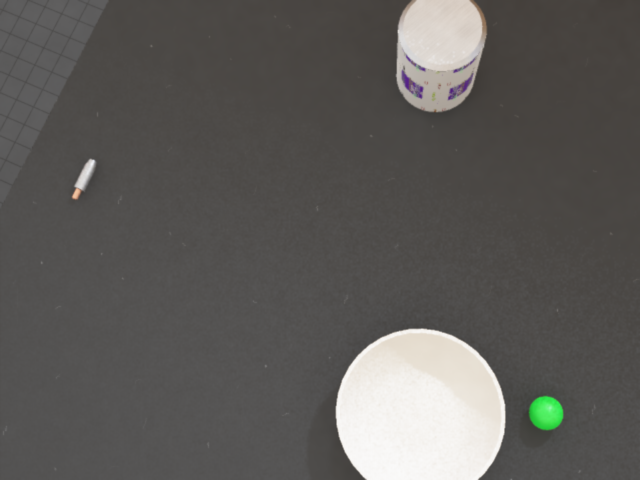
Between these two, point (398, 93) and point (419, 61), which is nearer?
point (419, 61)

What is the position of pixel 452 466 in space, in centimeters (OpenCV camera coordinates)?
(11.5, 19.7, 72.0)

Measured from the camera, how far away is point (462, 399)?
0.740m

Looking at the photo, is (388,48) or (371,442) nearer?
(371,442)

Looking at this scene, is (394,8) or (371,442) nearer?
(371,442)

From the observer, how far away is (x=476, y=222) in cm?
77.5

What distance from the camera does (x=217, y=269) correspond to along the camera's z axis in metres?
0.786

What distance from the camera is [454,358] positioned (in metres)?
0.733

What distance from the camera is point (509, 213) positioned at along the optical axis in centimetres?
77.4

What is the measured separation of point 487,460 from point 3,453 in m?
0.440

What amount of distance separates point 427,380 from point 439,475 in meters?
0.083

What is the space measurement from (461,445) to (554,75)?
35.9 cm

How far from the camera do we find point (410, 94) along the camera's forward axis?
774 millimetres

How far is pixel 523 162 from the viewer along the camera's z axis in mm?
782

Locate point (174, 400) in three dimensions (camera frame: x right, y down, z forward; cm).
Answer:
(-13.4, 14.8, 76.6)

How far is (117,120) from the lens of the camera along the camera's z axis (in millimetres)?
822

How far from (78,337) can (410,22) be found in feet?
1.376
